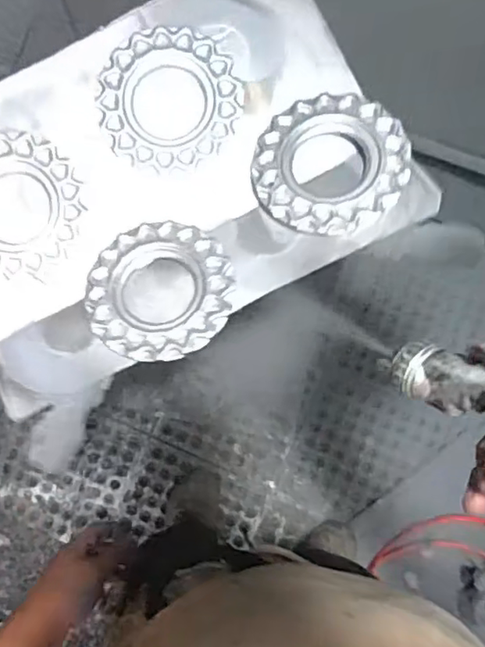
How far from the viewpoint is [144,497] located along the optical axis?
128.1cm

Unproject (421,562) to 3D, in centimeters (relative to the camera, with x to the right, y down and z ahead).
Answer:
(37.5, 51.1, 127.0)

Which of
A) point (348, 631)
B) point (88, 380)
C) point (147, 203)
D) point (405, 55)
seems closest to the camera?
point (348, 631)

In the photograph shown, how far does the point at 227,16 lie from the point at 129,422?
874 millimetres

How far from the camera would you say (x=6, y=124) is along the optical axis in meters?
0.660

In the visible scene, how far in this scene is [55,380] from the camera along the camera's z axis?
61.2 centimetres

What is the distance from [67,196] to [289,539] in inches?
37.00

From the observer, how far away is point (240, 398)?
53.63 inches

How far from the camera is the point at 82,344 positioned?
631 mm

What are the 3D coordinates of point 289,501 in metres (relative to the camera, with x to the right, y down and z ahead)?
(0.102, 0.402, 1.317)

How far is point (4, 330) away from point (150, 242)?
0.198 m

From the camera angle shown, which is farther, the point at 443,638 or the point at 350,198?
the point at 350,198

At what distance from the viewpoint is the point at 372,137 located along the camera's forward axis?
2.199 feet

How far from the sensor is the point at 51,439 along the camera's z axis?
0.598m

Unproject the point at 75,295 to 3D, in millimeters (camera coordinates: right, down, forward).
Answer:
(-192, -31, 655)

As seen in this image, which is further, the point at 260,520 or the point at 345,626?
the point at 260,520

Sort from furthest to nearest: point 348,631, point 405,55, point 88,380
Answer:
point 405,55, point 88,380, point 348,631

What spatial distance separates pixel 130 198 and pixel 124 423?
754 mm

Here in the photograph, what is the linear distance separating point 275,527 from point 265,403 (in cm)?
27.6

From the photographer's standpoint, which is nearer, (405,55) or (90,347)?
(90,347)

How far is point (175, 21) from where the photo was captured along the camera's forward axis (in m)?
0.687

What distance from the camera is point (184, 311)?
63.1 centimetres

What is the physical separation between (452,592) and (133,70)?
114.8 cm
